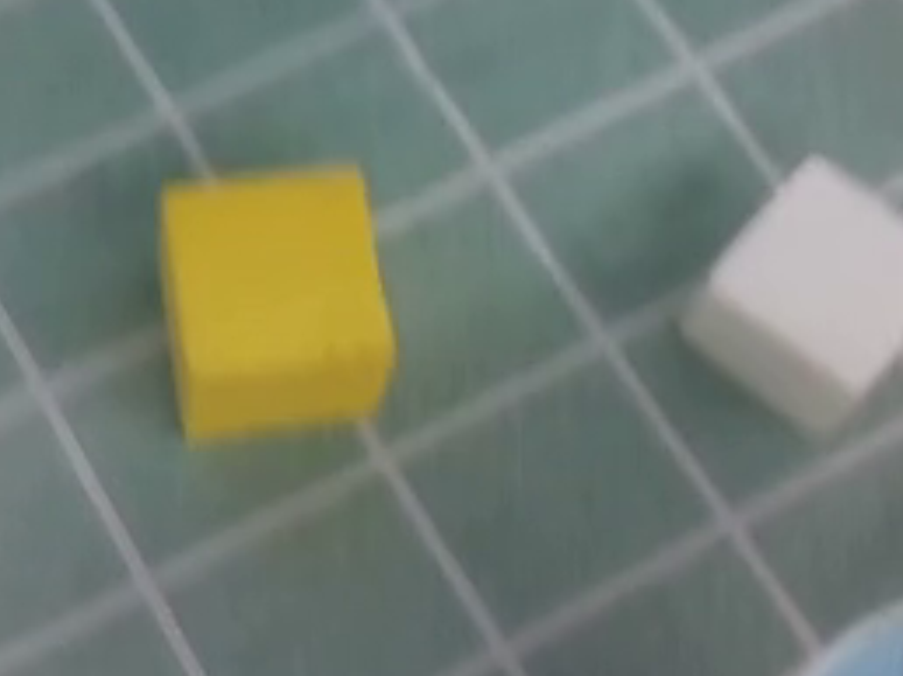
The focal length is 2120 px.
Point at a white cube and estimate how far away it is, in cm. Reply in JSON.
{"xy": [831, 285], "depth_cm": 38.6}
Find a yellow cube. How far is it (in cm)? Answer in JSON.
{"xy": [278, 313], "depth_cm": 37.0}
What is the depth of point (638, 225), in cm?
42.4
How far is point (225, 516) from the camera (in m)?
0.391
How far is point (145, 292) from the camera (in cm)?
41.1
